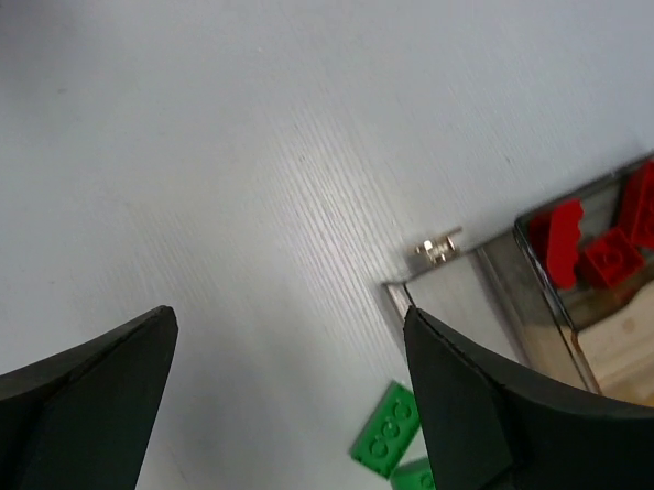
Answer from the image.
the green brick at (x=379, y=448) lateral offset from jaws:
right by 5.8cm
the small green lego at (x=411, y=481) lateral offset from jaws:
right by 8.0cm
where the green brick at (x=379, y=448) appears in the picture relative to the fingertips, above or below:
below
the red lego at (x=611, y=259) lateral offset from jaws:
right by 22.3cm
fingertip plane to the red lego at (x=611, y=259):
11.9cm
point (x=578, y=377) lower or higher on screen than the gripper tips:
lower
